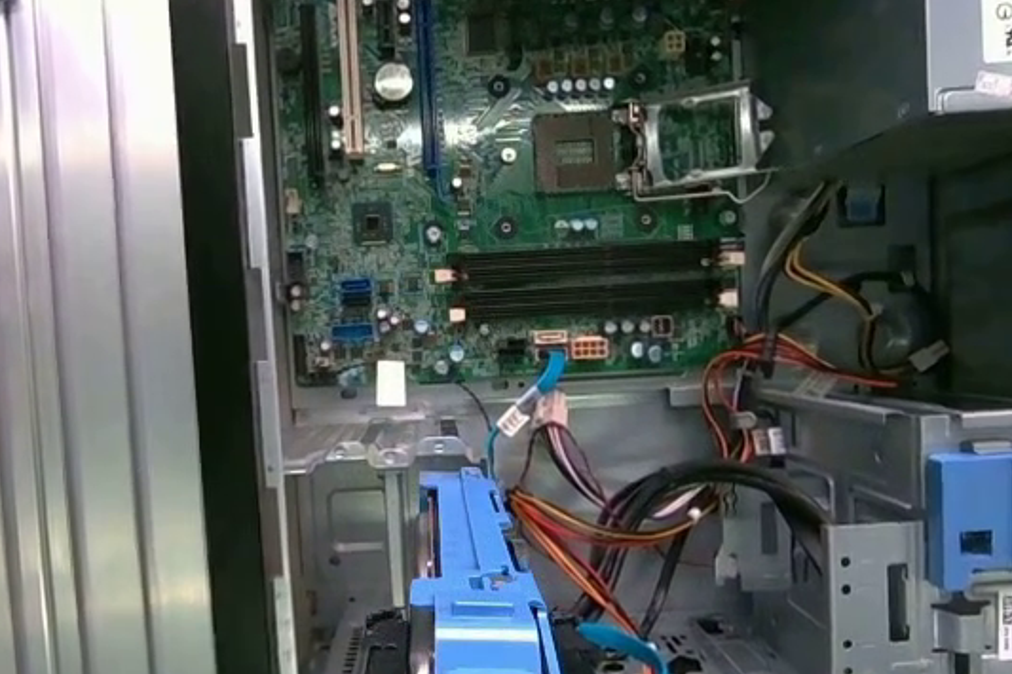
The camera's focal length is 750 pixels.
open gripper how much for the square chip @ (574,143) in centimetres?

4.1 centimetres

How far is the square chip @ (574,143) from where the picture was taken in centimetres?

39.5 centimetres

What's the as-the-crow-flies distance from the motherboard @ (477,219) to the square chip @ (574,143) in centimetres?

6.4 centimetres

